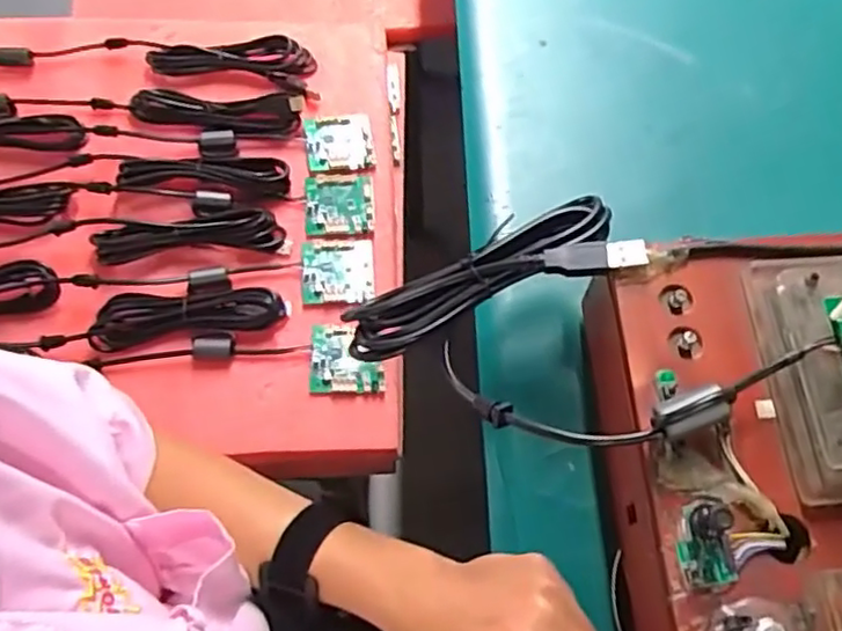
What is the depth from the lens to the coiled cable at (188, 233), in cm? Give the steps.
Edge pixels: (92, 243), (284, 230)
Actual span parallel to the image plane ~ 16.2 cm
Span in the image = sqrt((284 - 92)**2 + (243 - 230)**2) = 192 px
Focal length ~ 710 px
Depth = focal length * actual span / span in the image = 710 * 16.2 / 192 = 59.9 cm
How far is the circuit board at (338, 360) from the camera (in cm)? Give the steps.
Edge pixels: (309, 368), (384, 368)
Actual span parallel to the image plane ~ 6.1 cm
Span in the image = 384 - 309 = 75 px
Depth = focal length * actual span / span in the image = 710 * 6.1 / 75 = 57.7 cm
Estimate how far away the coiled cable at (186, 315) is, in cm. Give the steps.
Edge pixels: (87, 334), (285, 303)
Actual span parallel to the image plane ~ 16.0 cm
Span in the image = sqrt((285 - 87)**2 + (334 - 303)**2) = 200 px
Depth = focal length * actual span / span in the image = 710 * 16.0 / 200 = 56.8 cm
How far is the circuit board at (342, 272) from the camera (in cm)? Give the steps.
Edge pixels: (301, 272), (374, 272)
Actual span parallel to the image plane ~ 6.2 cm
Span in the image = 374 - 301 = 73 px
Depth = focal length * actual span / span in the image = 710 * 6.2 / 73 = 60.3 cm
